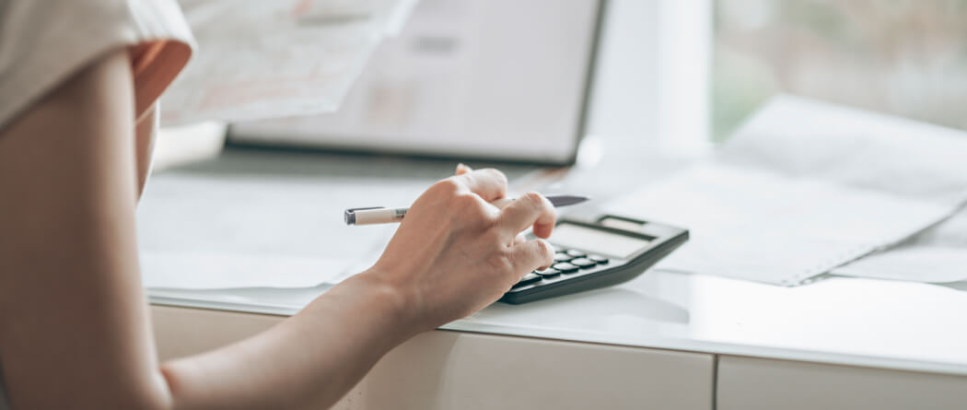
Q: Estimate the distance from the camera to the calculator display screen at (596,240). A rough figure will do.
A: I'd say 0.72 metres.
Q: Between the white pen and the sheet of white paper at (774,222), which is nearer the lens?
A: The white pen is closer to the camera.
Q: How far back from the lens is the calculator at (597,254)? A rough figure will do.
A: It's 0.70 metres away.
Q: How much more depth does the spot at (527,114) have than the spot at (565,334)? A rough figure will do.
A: 0.44 metres, approximately.
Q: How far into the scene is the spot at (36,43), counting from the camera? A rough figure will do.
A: 0.48 metres from the camera.
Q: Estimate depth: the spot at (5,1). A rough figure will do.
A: It's 0.49 metres away.
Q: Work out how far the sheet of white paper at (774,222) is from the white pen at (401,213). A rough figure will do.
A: They're about 0.29 metres apart.
